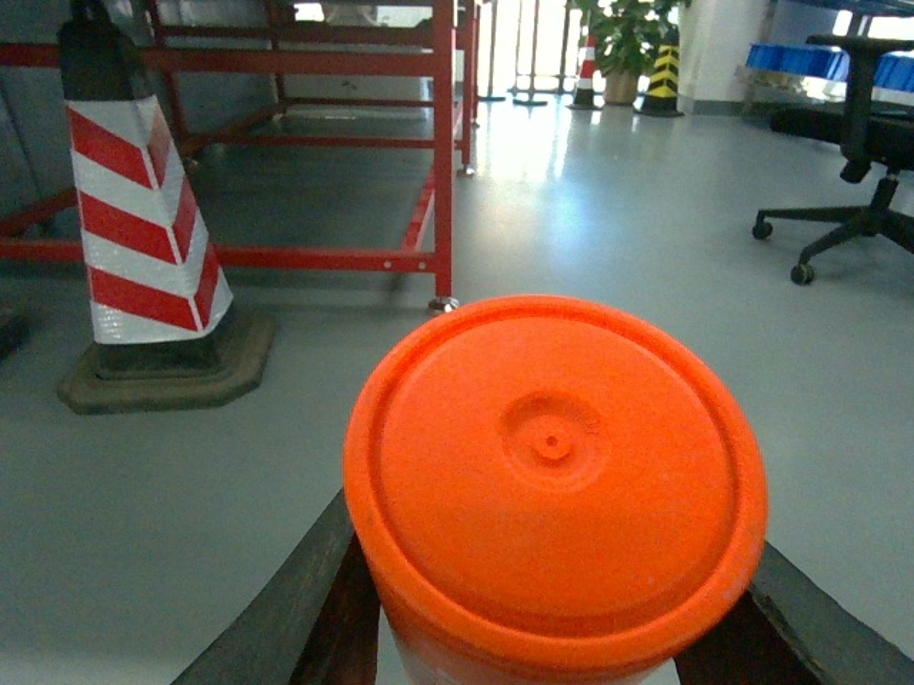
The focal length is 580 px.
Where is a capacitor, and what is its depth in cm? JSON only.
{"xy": [556, 478], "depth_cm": 6.4}
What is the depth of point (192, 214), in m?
1.092
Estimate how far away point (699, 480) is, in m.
0.063
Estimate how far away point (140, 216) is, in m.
0.987
